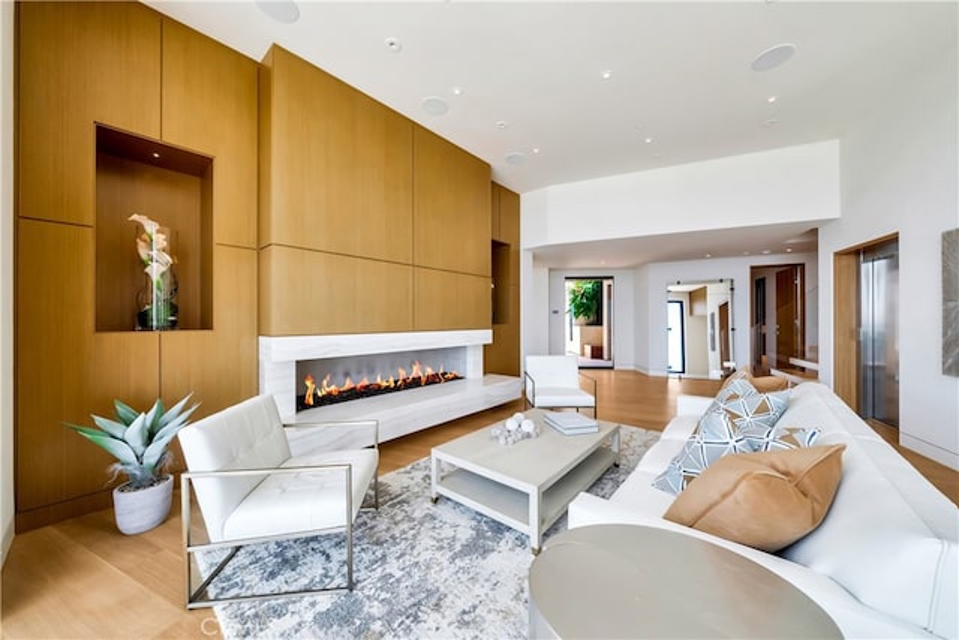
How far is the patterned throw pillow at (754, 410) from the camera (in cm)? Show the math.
Edges: (724, 410), (789, 395)
Physical span ≈ 35.7 cm
Span in pixels = √((789 − 724)² + (410 − 395)²) = 67 px
Focal length ≈ 360 px
Distance = focal length × physical span ÷ span in pixels = 360 × 35.7 ÷ 67 = 191.8 cm
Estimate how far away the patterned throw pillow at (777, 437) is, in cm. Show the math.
Edges: (744, 441), (819, 434)
Physical span ≈ 31.1 cm
Span in pixels = √((819 − 744)² + (441 − 434)²) = 75 px
Distance = focal length × physical span ÷ span in pixels = 360 × 31.1 ÷ 75 = 149.3 cm
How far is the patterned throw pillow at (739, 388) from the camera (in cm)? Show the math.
Edges: (715, 398), (755, 386)
Physical span ≈ 27.1 cm
Span in pixels = √((755 − 715)² + (398 − 386)²) = 42 px
Distance = focal length × physical span ÷ span in pixels = 360 × 27.1 ÷ 42 = 232.3 cm
